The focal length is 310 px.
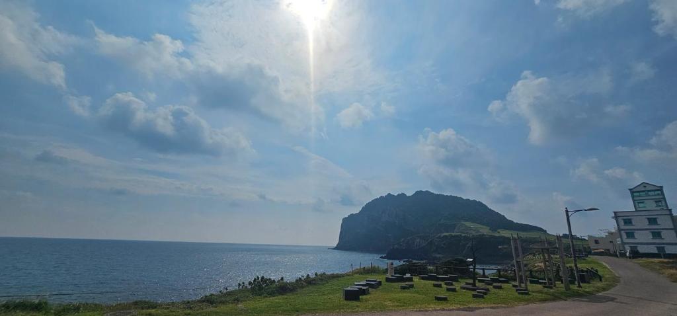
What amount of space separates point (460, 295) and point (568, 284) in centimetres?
984

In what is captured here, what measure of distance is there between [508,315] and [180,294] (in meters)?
45.2

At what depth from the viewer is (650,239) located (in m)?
57.7

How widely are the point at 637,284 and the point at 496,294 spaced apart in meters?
16.1

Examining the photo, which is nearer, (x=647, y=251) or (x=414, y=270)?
(x=414, y=270)

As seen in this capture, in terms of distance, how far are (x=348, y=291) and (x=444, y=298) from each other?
20.4 feet

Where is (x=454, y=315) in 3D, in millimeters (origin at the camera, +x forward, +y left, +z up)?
(15953, -5879, -7990)

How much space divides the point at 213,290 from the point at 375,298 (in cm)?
4002

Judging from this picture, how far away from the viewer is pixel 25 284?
2157 inches

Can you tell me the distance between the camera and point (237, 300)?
2538 centimetres

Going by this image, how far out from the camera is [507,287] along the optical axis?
2730cm

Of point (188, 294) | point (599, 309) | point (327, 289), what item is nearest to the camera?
point (599, 309)

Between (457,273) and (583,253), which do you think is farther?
(583,253)

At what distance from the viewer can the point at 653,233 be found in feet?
189

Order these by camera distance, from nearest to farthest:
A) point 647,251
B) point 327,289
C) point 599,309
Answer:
point 599,309 < point 327,289 < point 647,251

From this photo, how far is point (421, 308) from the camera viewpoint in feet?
58.3

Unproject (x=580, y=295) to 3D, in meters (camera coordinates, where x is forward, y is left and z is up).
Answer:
(22.84, -17.58, -10.00)

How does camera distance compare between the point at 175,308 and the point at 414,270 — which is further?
the point at 414,270

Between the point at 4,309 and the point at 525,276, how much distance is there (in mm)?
34290

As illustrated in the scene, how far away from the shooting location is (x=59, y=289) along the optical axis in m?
49.8

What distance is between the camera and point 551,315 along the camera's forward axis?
16.3 metres

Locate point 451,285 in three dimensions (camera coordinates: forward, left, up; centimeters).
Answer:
(2698, -966, -1091)

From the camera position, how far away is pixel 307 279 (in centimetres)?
3416
